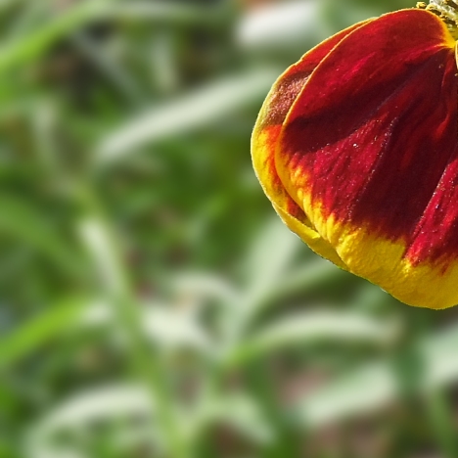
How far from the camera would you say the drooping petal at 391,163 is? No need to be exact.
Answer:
0.22 meters
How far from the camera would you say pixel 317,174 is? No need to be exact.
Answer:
0.21 meters
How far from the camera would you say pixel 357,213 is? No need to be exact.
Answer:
0.21 meters
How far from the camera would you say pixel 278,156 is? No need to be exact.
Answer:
0.21 meters
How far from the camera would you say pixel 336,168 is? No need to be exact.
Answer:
0.22 meters
